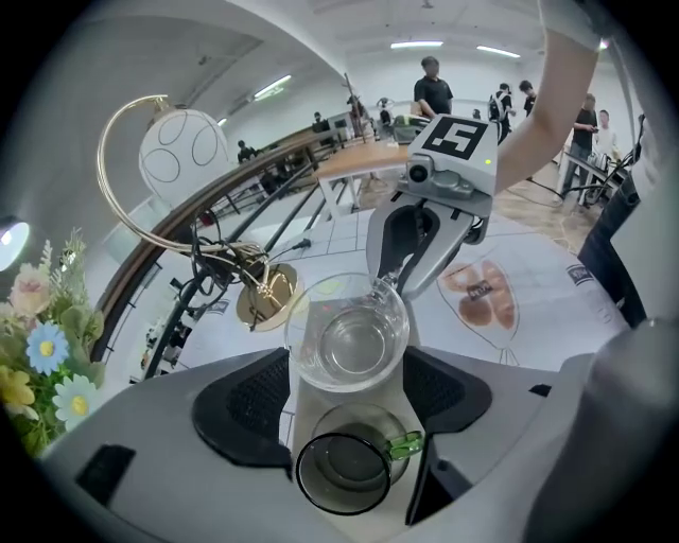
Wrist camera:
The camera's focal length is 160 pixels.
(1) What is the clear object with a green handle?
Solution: It is a glass cup or mug.
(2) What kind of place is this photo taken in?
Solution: It is a large indoor room with white walls, ceiling lights, work tables and people in the background.
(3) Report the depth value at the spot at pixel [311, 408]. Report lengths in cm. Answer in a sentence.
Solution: In camera coordinates, the spot at pixel [311, 408] has a depth of 11.5 cm.
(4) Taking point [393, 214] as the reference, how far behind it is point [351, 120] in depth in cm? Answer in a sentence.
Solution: Point [351, 120] sits deeper in the scene than point [393, 214], by 185.9 cm.
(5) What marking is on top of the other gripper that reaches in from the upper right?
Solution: It has a black and white square marker made of blocky shapes.
